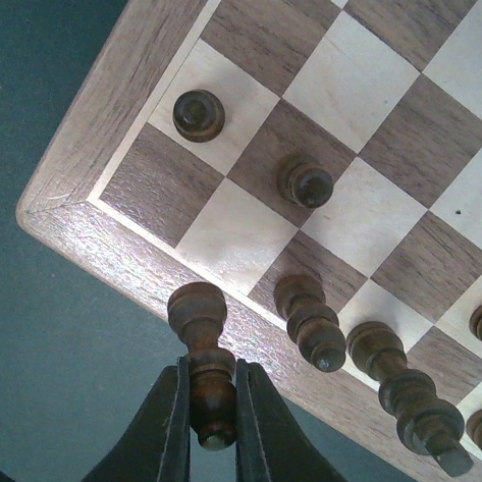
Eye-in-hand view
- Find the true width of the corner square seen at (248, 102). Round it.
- 3cm.
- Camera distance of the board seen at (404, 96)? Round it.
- 12cm.
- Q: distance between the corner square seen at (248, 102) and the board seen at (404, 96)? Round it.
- 5cm.
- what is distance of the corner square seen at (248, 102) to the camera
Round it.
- 12cm.
